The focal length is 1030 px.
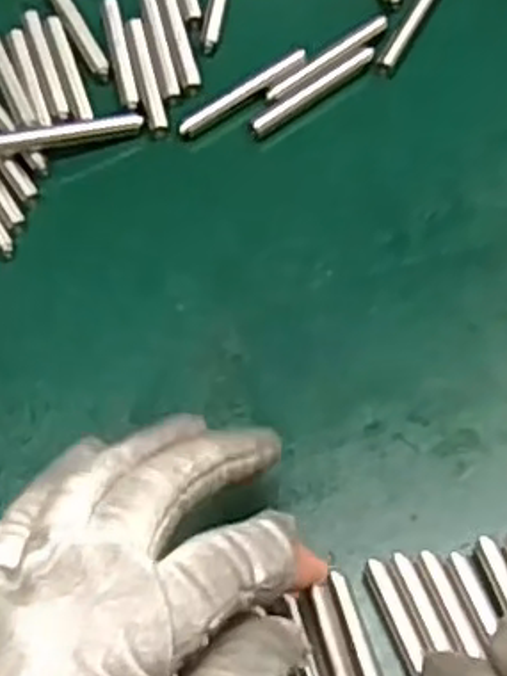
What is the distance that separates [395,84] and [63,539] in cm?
23.6

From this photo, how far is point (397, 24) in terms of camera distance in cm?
42.3

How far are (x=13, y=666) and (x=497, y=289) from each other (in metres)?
0.211

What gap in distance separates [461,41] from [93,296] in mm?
180

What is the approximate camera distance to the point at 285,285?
36.6 centimetres

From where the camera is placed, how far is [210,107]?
1.341ft

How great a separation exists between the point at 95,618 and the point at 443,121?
24.7 centimetres

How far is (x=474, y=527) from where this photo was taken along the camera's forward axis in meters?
0.316

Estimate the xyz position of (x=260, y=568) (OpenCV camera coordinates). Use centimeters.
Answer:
(0.2, 5.8, 25.5)

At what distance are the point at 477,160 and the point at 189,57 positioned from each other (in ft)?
0.400

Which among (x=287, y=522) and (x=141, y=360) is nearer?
(x=287, y=522)

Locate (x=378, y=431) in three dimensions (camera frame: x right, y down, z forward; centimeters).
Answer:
(4.1, 3.1, 33.8)

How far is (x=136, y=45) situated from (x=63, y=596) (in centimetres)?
25.7

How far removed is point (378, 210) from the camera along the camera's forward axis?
381 millimetres

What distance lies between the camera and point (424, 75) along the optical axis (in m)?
0.412

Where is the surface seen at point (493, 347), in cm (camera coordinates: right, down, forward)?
(8.1, 0.4, 34.9)

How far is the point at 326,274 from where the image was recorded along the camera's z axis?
367 millimetres

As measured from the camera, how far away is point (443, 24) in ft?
1.391

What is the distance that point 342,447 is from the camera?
0.336 meters

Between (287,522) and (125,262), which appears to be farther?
(125,262)
